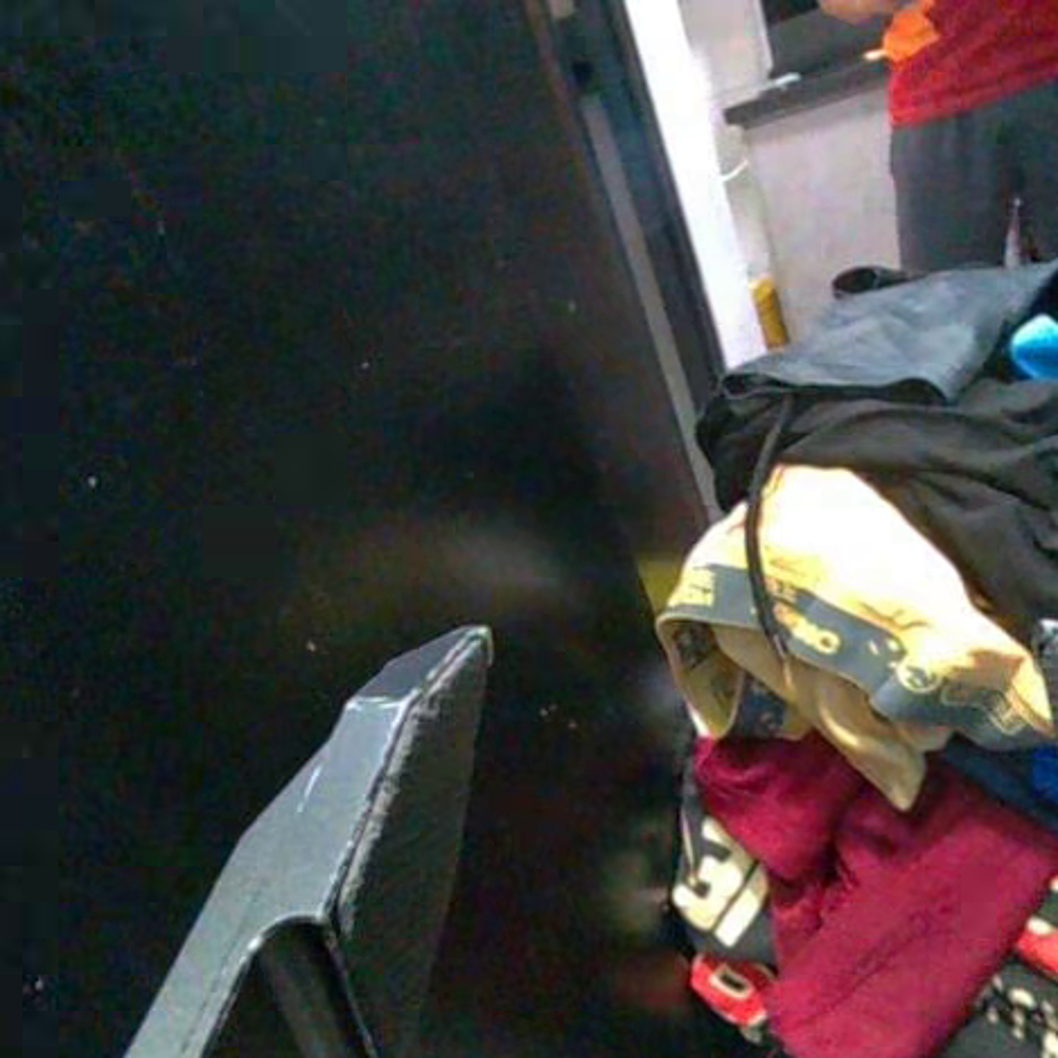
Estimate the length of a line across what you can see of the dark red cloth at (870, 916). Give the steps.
True size ≈ 14.7 cm
Edges: (711, 813), (980, 987)
Size in pixels = √((980 − 711)² + (987 − 813)²) = 320 px
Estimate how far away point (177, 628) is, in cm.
22.7
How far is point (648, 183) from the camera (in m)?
1.148
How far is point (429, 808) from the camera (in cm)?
8.8
